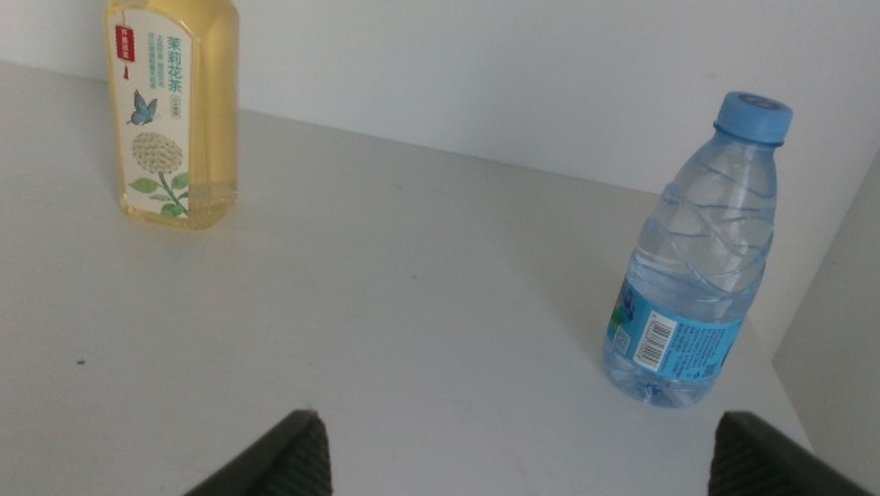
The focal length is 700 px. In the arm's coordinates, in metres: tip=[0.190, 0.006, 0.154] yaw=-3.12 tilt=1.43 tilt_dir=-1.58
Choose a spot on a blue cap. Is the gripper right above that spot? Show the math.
Blue cap: at (754, 116)
Spot straight below the gripper: below the picture
Offset right in the picture: about 0.111 m
Offset up in the picture: about 0.222 m
Picture right, in the arm's axes = (cos(yaw), sin(yaw)) = (cos(-3.12), sin(-3.12)) = (-1.000, -0.022)
Picture up, in the arm's axes = (-sin(yaw), cos(yaw)) = (0.022, -1.000)
Move = offset right * picture right + offset up * picture up = 0.111 * (-1.000, -0.022) + 0.222 * (0.022, -1.000) = (-0.106, -0.224) m
New position = tip + move = (0.190, 0.006) + (-0.106, -0.224) = (0.084, -0.218) m
Length of the move = sqrt((-0.106)^2 + (-0.224)^2) = 0.248 m
Lined up (within 0.02 m)? 0.248 >= 0.02, so no
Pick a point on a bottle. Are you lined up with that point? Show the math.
Bottle: at (706, 238)
Spot straight below the gripper: below the picture
Offset right in the picture: about 0.111 m
Offset up in the picture: about 0.220 m
Picture right, in the arm's axes = (cos(yaw), sin(yaw)) = (cos(-3.12), sin(-3.12)) = (-1.000, -0.022)
Picture up, in the arm's axes = (-sin(yaw), cos(yaw)) = (0.022, -1.000)
Move = offset right * picture right + offset up * picture up = 0.111 * (-1.000, -0.022) + 0.220 * (0.022, -1.000) = (-0.106, -0.222) m
New position = tip + move = (0.190, 0.006) + (-0.106, -0.222) = (0.084, -0.216) m
Length of the move = sqrt((-0.106)^2 + (-0.222)^2) = 0.246 m
Lined up (within 0.02 m)? 0.246 >= 0.02, so no
